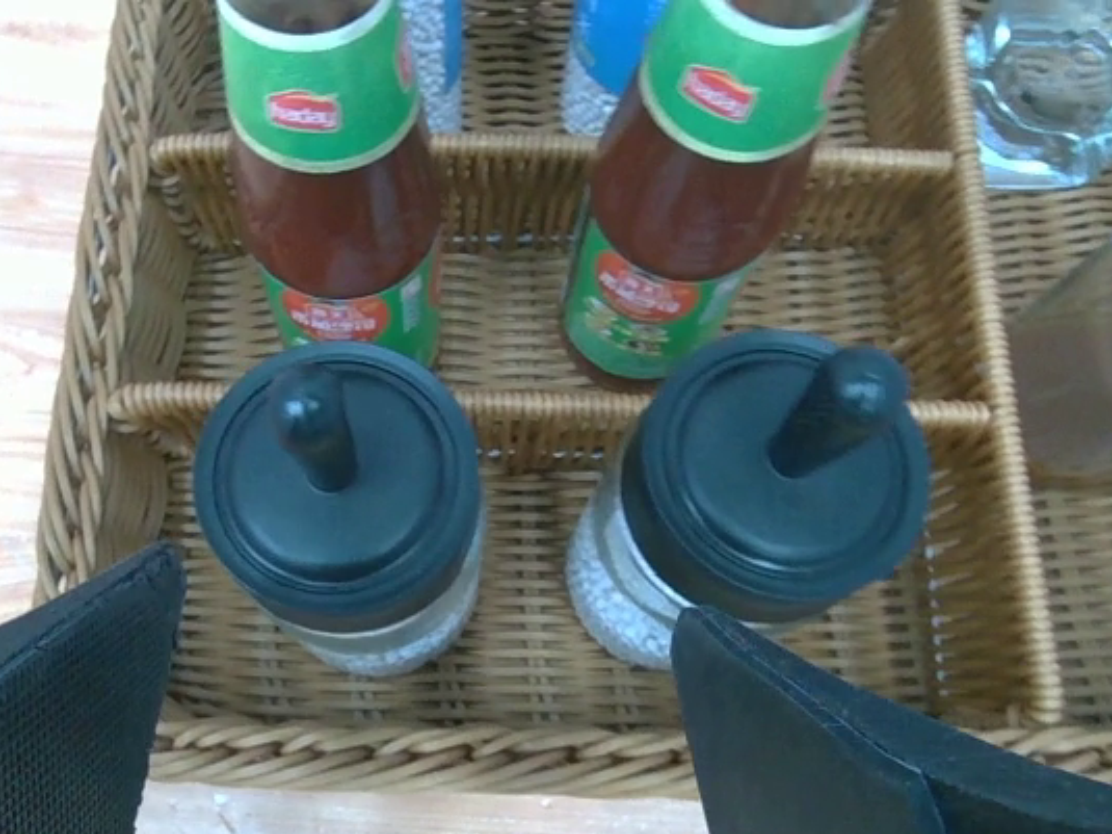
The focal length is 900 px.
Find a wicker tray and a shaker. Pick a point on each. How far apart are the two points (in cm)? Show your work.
Wicker tray: at (880, 300), depth ≈ 32.0 cm
Shaker: at (335, 479), depth ≈ 17.9 cm
Offset in the image plane ≈ 19.3 cm
Depth offset = 32.0 - 17.9 = 14.1 cm
Total distance = √(offset in the image plane² + depth offset²) = √(19.3² + 14.1²) = 23.9 cm
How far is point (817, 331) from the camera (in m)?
0.318
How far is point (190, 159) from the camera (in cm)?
28.5
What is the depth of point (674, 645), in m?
0.152
